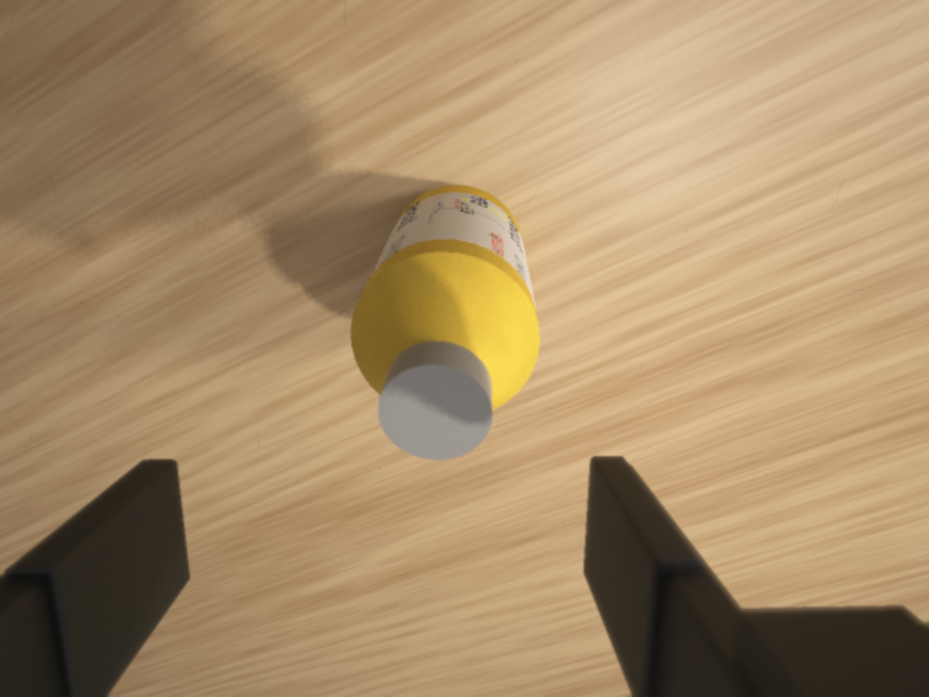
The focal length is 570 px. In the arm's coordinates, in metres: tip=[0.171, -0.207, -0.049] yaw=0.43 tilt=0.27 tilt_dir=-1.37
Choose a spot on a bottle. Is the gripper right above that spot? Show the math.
Bottle: at (447, 321)
Going straight down, the gripper lands at: (415, 382)
Error right in the picture ≈ 0.007 m
Error up in the picture ≈ 0.008 m
Picture right, in the arm's axes = (cos(yaw), sin(yaw)) = (cos(0.43), sin(0.43)) = (0.909, 0.417)
Picture up, in the arm's axes = (-sin(yaw), cos(yaw)) = (-0.417, 0.909)
Move = error right × picture right + error up × picture up = 0.007 × (0.909, 0.417) + 0.008 × (-0.417, 0.909) = (0.003, 0.010) m
Goal = tip + move = (0.171, -0.207) + (0.003, 0.010) = (0.174, -0.197) m
Distance to move = √(0.003² + 0.010²) = 0.010 m
Lined up (within 0.02 m)? 0.010 < 0.02, so yes
